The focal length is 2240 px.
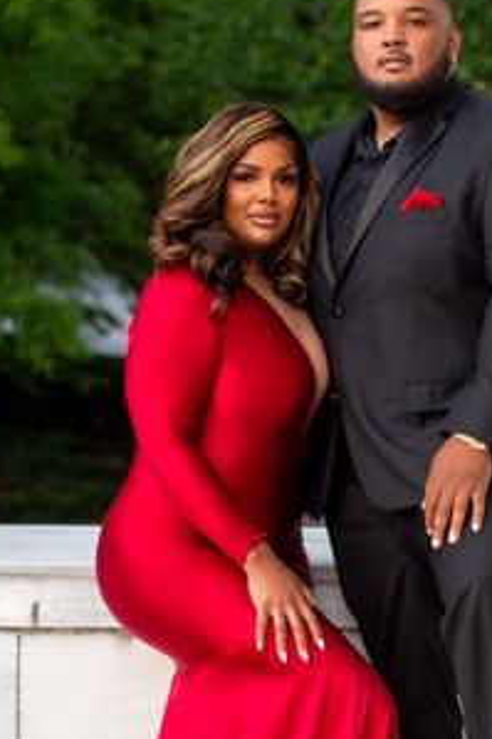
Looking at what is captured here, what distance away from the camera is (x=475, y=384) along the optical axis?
4.59 metres

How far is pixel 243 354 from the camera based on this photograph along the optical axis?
4.77 metres

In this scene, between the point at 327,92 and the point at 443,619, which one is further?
the point at 327,92

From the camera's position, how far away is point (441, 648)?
4.98m

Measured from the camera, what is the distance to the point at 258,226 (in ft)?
15.8

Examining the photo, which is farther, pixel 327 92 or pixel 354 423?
pixel 327 92

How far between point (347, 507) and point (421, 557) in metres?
0.21

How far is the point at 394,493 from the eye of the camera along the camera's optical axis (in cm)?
475

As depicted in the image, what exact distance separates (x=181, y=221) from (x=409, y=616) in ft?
3.31

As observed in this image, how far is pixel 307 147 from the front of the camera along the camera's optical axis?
16.5 feet

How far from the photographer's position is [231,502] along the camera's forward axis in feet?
15.5

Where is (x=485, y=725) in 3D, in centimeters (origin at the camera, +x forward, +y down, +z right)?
(457, 73, 49)

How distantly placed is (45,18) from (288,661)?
414 inches

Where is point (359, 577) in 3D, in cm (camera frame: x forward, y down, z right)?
(497, 46, 25)

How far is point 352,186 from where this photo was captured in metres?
4.96

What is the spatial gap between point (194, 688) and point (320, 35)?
13913 millimetres

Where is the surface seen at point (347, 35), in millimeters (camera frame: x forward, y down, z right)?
(18117, -2685, 818)

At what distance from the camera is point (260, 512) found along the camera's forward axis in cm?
490

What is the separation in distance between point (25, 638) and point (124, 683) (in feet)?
0.86

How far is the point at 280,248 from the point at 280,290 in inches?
3.7

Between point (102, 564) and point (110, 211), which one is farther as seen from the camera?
point (110, 211)
